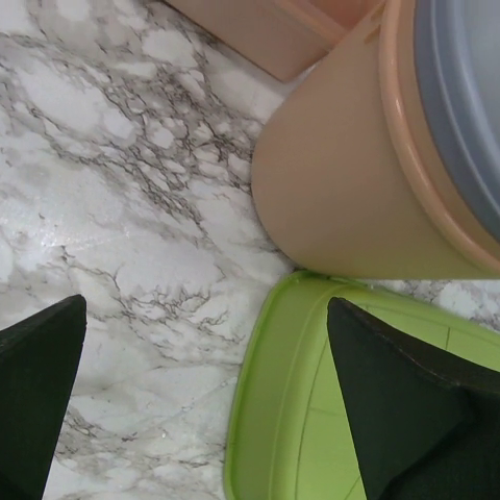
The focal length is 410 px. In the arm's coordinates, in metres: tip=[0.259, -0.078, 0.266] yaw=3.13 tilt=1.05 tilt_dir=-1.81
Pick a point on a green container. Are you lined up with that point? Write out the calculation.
Green container: at (291, 452)
Going straight down, the gripper lands at: (119, 307)
Gap right in the image ~ 0.137 m
Gap up in the image ~ -0.123 m
Image right, in the arm's axes = (cos(yaw), sin(yaw)) = (cos(3.13), sin(3.13)) = (-1.000, 0.012)
Image up, in the arm's axes = (-sin(yaw), cos(yaw)) = (-0.012, -1.000)
Move = gap right * image right + gap up * image up = 0.137 * (-1.000, 0.012) + (-0.123) * (-0.012, -1.000) = (-0.136, 0.125) m
New position = tip + move = (0.259, -0.078) + (-0.136, 0.125) = (0.123, 0.047) m
Distance to move = sqrt((-0.136)**2 + 0.125**2) = 0.185 m
Lined up (within 0.02 m)? 0.185 >= 0.02, so no
